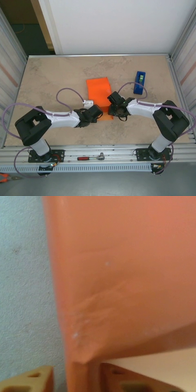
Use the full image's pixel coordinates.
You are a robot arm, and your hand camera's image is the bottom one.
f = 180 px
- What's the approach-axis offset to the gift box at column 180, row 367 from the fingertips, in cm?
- approx. 0.9 cm
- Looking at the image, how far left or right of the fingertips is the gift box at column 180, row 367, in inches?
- right by 2.4 in
